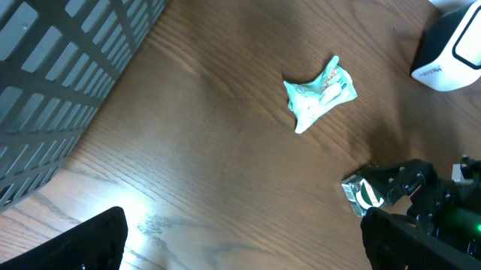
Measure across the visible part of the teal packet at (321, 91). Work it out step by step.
Real size ≈ 10.6 cm
Edges: (289, 108), (350, 78)
Size in the image = √((350 − 289)² + (108 − 78)²) = 68 px
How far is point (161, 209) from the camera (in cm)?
33.8
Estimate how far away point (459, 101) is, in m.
0.467
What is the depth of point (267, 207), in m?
0.374
